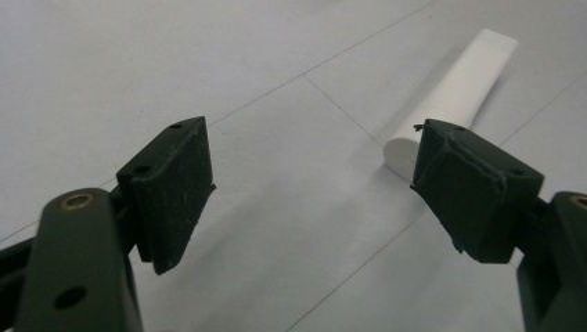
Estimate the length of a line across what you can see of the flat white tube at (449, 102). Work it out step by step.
Real size ≈ 2.1 cm
Endpoints: (433, 89), (472, 121)
Size in the image = sqrt((472 - 433)^2 + (121 - 89)^2) = 50 px
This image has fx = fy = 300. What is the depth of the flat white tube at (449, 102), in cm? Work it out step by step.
Distance from the camera = focal length * real size / size in the image = 300 * 2.1 / 50 = 12.6 cm
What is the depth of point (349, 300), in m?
0.107
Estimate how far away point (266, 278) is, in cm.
11.1
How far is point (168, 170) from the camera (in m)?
0.074
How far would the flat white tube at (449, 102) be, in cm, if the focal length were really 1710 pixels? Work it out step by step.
Distance from the camera = focal length * real size / size in the image = 1710 * 2.1 / 50 = 71.8 cm
